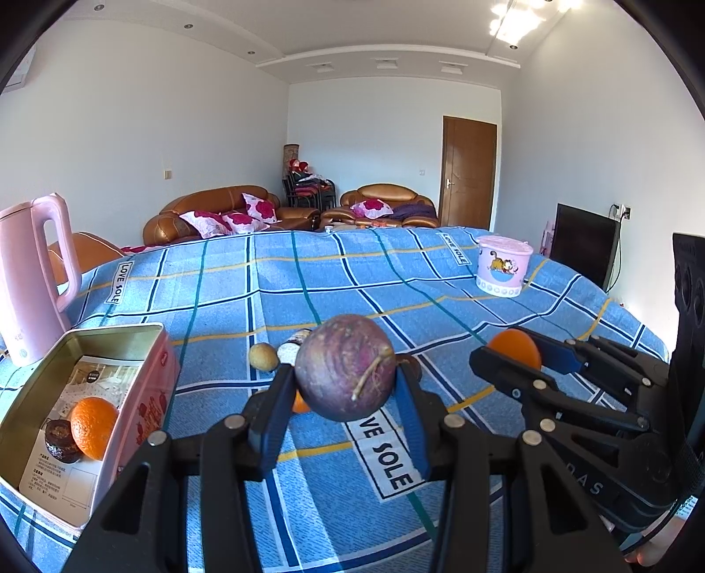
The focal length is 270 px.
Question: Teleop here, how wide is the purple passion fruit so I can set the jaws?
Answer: 4.2 cm

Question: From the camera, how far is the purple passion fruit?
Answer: 10.0 cm

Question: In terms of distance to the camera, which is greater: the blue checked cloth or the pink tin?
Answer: the blue checked cloth

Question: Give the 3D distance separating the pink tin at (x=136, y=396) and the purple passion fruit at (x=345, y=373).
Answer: 15.0 cm

